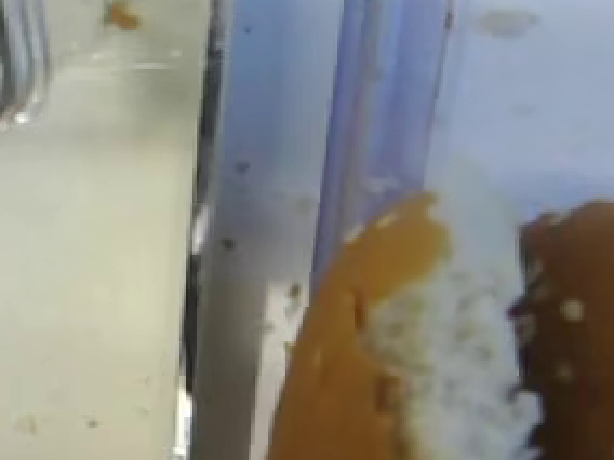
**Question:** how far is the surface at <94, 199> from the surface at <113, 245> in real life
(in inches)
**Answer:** 0.3 in

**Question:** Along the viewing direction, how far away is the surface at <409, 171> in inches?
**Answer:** 6.8 in

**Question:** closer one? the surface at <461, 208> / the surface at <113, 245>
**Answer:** the surface at <461, 208>

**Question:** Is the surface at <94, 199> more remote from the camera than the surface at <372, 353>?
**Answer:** yes

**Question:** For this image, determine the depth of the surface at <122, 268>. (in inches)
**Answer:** 7.1 in

